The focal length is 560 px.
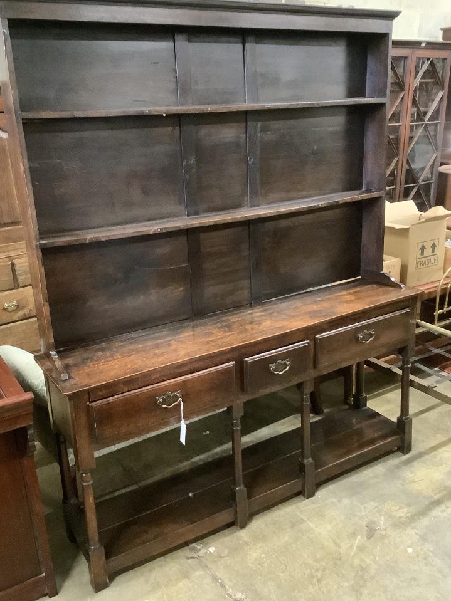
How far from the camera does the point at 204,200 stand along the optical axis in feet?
7.25

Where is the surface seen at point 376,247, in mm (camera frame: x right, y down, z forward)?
(703, -248, 2592)

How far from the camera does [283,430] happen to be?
2.92 meters

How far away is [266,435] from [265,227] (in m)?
1.13

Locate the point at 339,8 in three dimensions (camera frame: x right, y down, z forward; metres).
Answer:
(0.44, -1.13, 2.16)

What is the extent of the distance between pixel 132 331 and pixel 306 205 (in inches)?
34.7

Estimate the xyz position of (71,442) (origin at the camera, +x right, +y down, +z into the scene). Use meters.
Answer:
(-0.50, 0.46, 1.82)

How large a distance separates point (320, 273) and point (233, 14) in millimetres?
1161

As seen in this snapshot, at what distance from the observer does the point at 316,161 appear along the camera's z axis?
2.44 meters

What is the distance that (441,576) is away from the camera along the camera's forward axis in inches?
78.1

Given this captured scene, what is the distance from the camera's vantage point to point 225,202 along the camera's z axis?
7.40 ft

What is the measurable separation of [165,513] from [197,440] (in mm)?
669

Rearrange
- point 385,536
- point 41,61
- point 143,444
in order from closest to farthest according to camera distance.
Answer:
1. point 41,61
2. point 385,536
3. point 143,444

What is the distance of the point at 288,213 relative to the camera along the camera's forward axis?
7.76ft

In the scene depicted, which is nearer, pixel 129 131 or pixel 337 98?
pixel 129 131

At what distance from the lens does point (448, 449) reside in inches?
106

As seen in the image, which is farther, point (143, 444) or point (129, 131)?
point (143, 444)

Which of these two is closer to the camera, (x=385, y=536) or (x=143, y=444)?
(x=385, y=536)

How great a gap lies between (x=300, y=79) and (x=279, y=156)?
1.07 ft

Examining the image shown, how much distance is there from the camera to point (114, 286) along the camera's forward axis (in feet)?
6.85

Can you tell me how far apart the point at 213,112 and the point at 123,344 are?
923mm

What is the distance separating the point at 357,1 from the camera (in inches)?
154

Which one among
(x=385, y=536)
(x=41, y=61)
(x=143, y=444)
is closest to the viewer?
(x=41, y=61)
